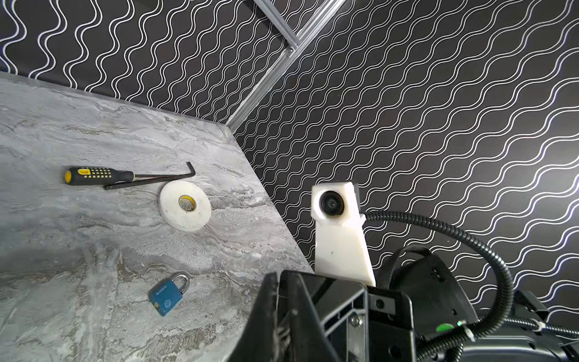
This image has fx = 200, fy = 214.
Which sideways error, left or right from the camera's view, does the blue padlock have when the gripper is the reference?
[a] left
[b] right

[a]

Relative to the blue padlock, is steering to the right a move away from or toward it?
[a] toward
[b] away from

[b]

